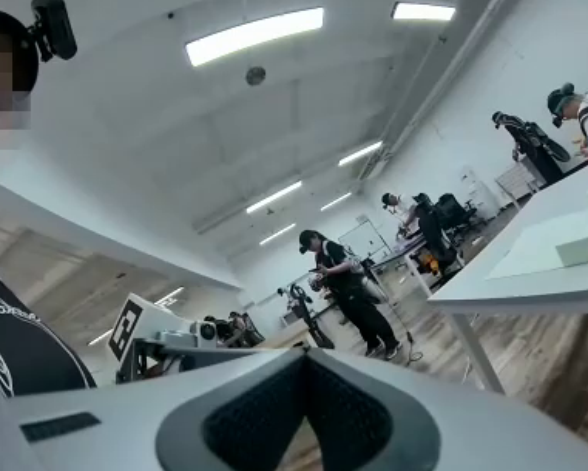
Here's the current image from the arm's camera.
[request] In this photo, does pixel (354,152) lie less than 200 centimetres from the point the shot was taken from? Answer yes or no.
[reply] no
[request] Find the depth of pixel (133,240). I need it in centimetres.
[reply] 218.6 centimetres, roughly.
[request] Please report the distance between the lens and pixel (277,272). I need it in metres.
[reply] 6.368 metres from the camera.
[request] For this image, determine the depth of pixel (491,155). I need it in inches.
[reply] It's 146.5 inches away.
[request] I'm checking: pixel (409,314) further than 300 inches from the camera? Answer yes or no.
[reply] no
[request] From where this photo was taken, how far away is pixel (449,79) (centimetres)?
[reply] That's 366.1 centimetres.
